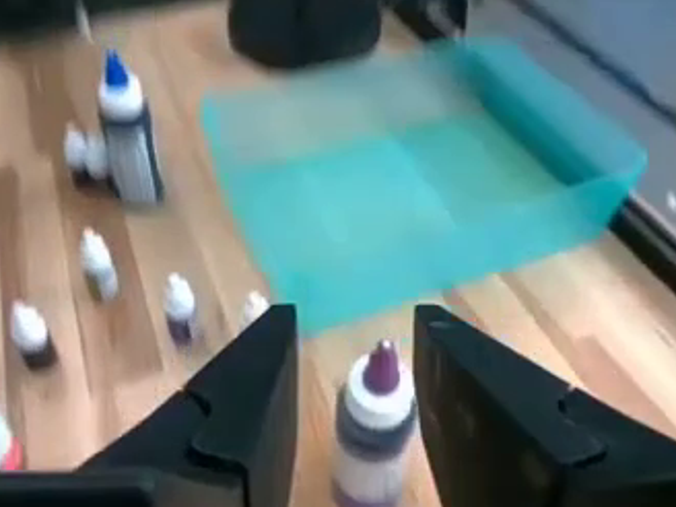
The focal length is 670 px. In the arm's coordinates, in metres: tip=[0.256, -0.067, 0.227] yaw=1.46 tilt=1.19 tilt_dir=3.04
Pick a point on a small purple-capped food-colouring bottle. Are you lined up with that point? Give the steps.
Small purple-capped food-colouring bottle: at (372, 431)
Spot straight below the gripper: below the image
Gap right in the image ≈ 0.015 m
Gap up in the image ≈ 0.073 m
Image right, in the arm's axes = (cos(yaw), sin(yaw)) = (cos(1.46), sin(1.46)) = (0.111, 0.994)
Image up, in the arm's axes = (-sin(yaw), cos(yaw)) = (-0.994, 0.111)
Move = gap right * image right + gap up * image up = 0.015 * (0.111, 0.994) + 0.073 * (-0.994, 0.111) = (-0.071, 0.023) m
New position = tip + move = (0.256, -0.067) + (-0.071, 0.023) = (0.185, -0.044) m
Length of the move = sqrt((-0.071)^2 + 0.023^2) = 0.075 m
Lined up (within 0.02 m)? 0.075 >= 0.02, so no
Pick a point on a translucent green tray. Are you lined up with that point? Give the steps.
Translucent green tray: at (421, 196)
Spot straight below the gripper: below the image
Gap right in the image ≈ 0.073 m
Gap up in the image ≈ 0.311 m
Image right, in the arm's axes = (cos(yaw), sin(yaw)) = (cos(1.46), sin(1.46)) = (0.111, 0.994)
Image up, in the arm's axes = (-sin(yaw), cos(yaw)) = (-0.994, 0.111)
Move = gap right * image right + gap up * image up = 0.073 * (0.111, 0.994) + 0.311 * (-0.994, 0.111) = (-0.301, 0.107) m
New position = tip + move = (0.256, -0.067) + (-0.301, 0.107) = (-0.045, 0.040) m
Length of the move = sqrt((-0.301)^2 + 0.107^2) = 0.319 m
Lined up (within 0.02 m)? 0.319 >= 0.02, so no
